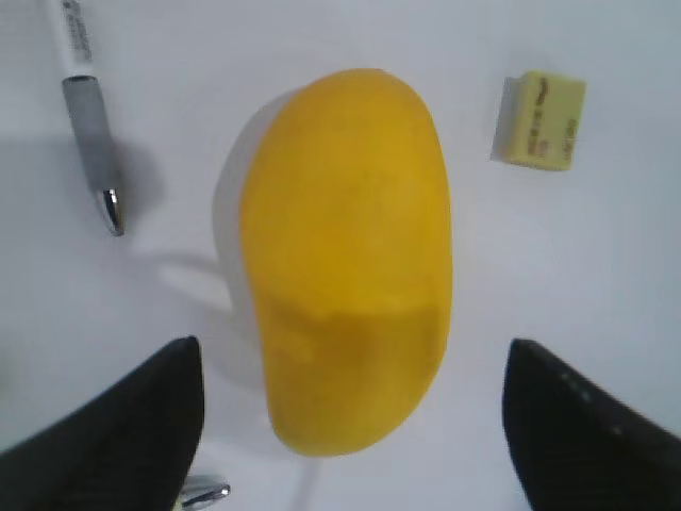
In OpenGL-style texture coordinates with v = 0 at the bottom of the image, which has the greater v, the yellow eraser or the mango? the yellow eraser
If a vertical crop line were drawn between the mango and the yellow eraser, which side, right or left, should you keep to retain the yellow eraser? right
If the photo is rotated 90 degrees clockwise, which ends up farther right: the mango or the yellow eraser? the yellow eraser
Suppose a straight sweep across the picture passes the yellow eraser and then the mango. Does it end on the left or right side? left
